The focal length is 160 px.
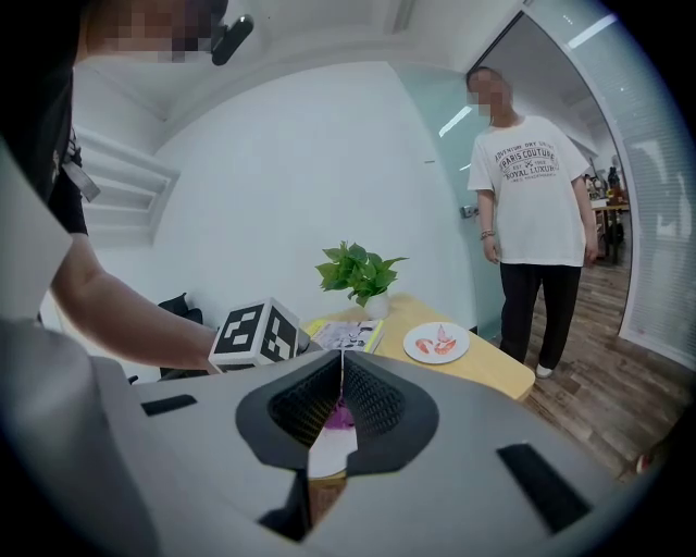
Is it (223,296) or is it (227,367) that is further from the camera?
(223,296)

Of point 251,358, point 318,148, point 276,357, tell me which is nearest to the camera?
point 251,358

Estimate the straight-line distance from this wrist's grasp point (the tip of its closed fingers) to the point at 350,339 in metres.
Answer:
0.349

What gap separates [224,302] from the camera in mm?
985

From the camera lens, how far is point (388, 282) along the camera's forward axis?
0.501m

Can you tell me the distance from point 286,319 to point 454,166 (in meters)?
1.364

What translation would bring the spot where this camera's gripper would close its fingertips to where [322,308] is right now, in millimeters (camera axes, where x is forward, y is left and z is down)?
(899, 146, 165)

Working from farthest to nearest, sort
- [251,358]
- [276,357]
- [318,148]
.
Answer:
[318,148] > [276,357] > [251,358]

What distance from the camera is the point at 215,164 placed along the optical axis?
0.865 m

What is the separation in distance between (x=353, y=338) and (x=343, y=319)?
19.3 cm

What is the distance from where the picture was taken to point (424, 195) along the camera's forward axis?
0.946 metres

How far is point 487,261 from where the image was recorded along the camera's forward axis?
949 millimetres

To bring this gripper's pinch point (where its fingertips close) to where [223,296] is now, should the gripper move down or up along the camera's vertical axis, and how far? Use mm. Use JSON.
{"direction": "down", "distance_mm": 106}

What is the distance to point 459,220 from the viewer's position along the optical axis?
0.963 metres

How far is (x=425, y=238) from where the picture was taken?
3.201 feet

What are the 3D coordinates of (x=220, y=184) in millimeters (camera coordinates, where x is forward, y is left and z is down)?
(888, 877, -618)

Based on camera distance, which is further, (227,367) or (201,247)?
(201,247)

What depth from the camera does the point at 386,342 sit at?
41.5 centimetres

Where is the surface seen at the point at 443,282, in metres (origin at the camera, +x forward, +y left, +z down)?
(1.004, -0.642, 0.058)

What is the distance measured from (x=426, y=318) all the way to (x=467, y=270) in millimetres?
813

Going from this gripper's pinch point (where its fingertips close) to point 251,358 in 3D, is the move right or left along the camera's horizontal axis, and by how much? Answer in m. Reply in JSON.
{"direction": "left", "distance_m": 0.069}

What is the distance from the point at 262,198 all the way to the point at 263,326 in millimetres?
1045

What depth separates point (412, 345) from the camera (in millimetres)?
360

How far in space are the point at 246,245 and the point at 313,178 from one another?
59.5cm

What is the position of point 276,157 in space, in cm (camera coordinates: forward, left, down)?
(88.3, 45.2, -75.1)

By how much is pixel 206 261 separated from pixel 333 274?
105.8 centimetres
